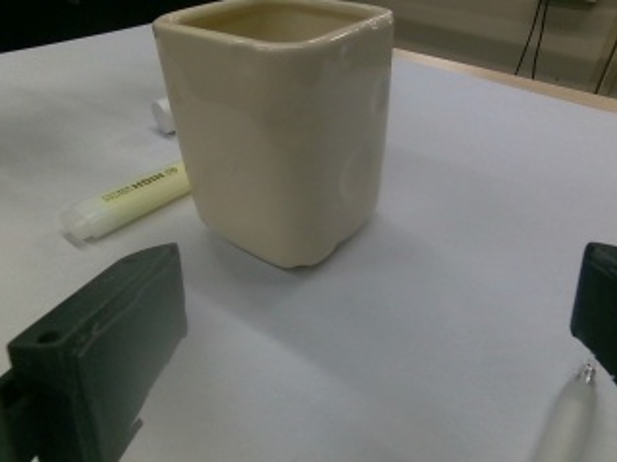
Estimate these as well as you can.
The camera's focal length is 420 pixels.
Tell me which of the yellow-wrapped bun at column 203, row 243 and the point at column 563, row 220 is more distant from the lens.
There isn't a yellow-wrapped bun in this view.
Please report the distance between the lens and the cup at column 280, row 124.
About 154 mm.
Find a pen. Give the pixel, then the depth in millimetres.
column 565, row 420, 143 mm
